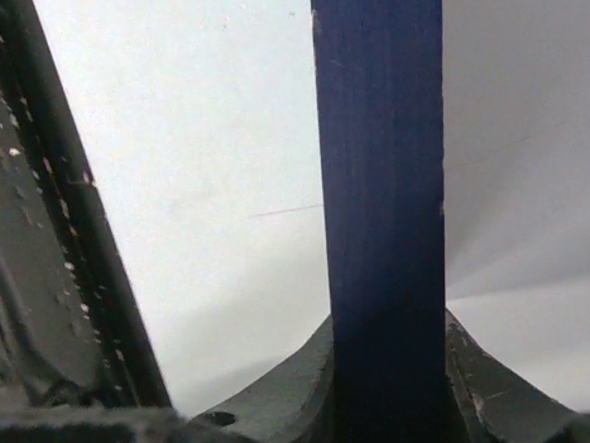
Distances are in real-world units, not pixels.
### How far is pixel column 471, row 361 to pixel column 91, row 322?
38.3 centimetres

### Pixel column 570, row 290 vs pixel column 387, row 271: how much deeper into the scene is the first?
35.3 centimetres

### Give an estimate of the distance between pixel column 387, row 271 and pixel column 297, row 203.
33.0 centimetres

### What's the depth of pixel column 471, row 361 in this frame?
9.6 centimetres

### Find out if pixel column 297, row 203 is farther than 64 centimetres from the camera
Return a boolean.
False

